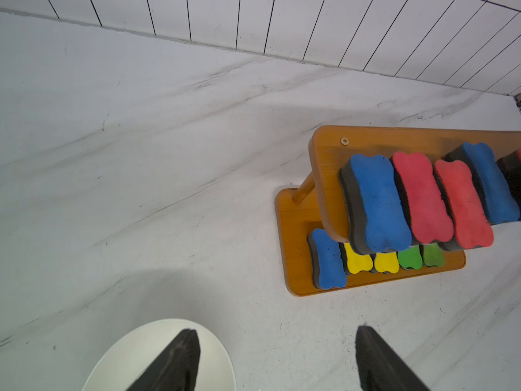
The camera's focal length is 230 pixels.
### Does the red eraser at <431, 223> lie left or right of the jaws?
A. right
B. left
A

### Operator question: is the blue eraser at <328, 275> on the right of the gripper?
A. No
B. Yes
B

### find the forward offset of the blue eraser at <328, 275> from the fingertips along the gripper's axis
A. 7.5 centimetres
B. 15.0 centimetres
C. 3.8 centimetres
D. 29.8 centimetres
B

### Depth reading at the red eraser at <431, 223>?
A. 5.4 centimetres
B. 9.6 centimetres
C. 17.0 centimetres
C

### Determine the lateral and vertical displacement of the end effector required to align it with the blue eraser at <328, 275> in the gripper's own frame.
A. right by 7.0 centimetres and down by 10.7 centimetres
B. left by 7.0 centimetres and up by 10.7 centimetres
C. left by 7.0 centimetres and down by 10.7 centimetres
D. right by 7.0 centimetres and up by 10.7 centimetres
A

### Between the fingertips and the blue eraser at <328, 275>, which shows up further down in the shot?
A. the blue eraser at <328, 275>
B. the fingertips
B

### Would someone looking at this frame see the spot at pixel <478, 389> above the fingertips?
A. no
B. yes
A

